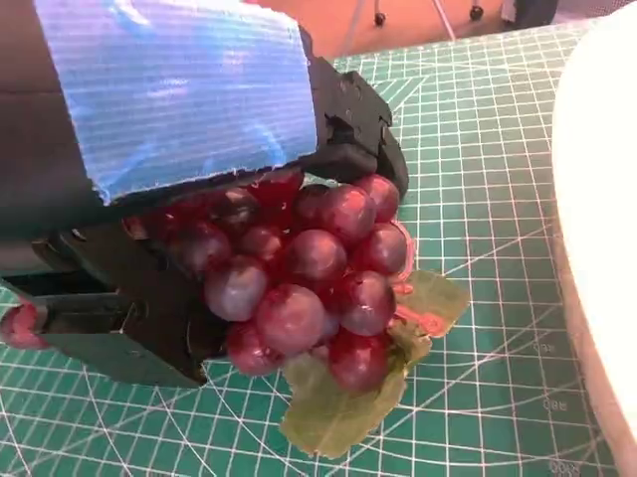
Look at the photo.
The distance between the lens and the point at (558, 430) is 109 mm.
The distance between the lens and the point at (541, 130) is 190 mm.
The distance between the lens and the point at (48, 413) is 161 mm.
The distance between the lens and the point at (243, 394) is 144 mm.
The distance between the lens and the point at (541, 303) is 133 mm.
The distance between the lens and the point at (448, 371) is 127 mm.
